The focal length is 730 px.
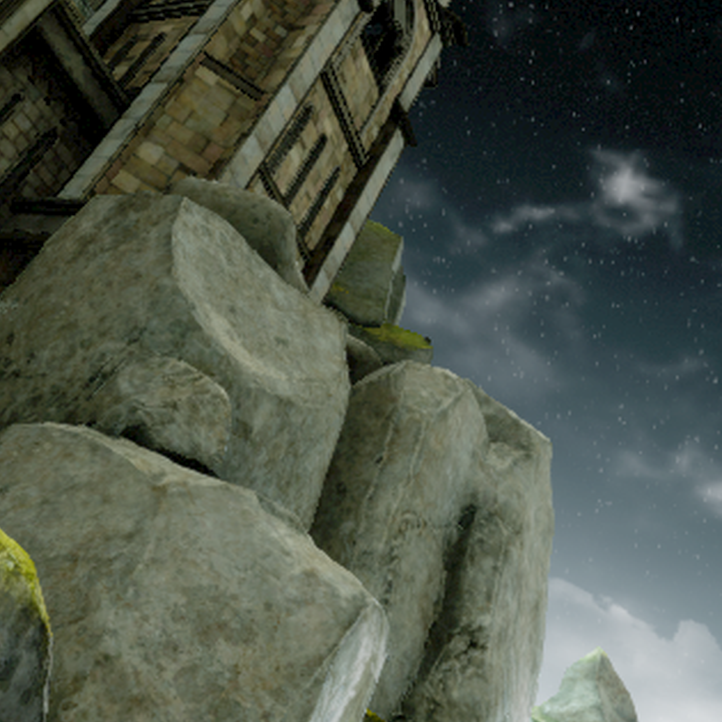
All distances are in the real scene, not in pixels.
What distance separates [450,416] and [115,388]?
698 cm

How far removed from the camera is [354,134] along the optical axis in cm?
1926

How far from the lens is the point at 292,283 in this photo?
1312cm

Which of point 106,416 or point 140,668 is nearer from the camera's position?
point 140,668

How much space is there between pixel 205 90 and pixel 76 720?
42.7 feet

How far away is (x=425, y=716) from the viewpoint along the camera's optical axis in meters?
12.2

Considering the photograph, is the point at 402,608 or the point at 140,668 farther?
the point at 402,608

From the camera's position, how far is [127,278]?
9581mm

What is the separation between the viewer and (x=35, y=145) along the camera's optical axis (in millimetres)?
13961

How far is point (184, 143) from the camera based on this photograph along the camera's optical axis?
14532mm

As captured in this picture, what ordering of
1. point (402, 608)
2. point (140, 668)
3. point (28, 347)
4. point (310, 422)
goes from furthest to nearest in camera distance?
point (402, 608), point (310, 422), point (28, 347), point (140, 668)

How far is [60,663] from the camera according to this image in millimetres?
5404

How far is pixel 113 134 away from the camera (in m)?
14.1

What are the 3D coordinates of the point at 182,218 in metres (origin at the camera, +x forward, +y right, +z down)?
(10.32, -2.59, -2.05)

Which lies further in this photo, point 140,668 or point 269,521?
point 269,521

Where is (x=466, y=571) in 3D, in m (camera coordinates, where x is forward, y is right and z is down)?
(13.67, 1.88, 3.86)

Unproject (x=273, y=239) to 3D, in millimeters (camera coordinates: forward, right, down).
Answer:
(12434, -1530, -2093)

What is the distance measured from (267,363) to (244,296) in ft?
4.40

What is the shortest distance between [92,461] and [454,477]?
331 inches

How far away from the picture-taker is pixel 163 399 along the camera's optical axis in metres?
7.85

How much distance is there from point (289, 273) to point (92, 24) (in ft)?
33.4

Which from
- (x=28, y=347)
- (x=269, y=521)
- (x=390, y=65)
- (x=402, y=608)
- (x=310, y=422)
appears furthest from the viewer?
(x=390, y=65)

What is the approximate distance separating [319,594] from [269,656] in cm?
73
